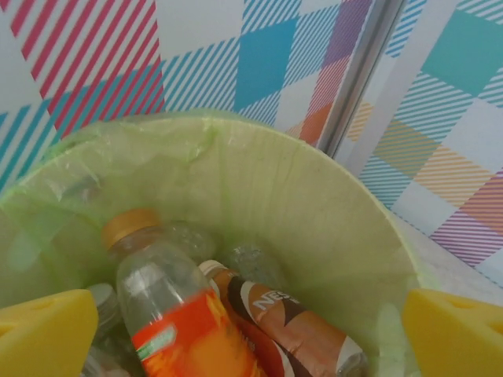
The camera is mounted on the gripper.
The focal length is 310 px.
* **fingertips to the bin at (218, 170) along approach axis:** 0.203 metres
* **the bin at (218, 170) L/R:** left
